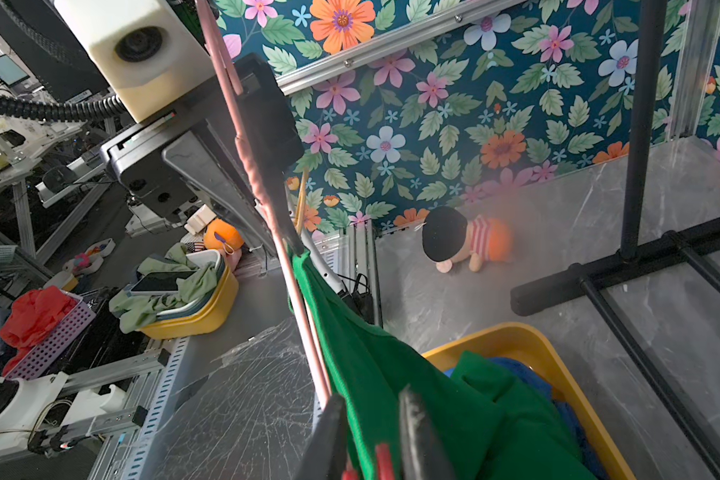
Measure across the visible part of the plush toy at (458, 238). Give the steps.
Physical span: about 16.8 cm
Edge pixels: (423, 240), (512, 237)
Span in pixels = sqrt((512 - 423)^2 + (240 - 237)^2) = 89 px
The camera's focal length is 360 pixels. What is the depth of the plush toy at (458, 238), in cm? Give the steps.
Distance from the camera = focal length * physical span / span in pixels = 360 * 16.8 / 89 = 68.0 cm
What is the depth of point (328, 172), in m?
0.86
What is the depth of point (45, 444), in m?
0.76
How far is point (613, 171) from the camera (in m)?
0.79
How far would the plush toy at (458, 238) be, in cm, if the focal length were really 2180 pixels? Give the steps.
Distance from the camera = focal length * physical span / span in pixels = 2180 * 16.8 / 89 = 411.5 cm
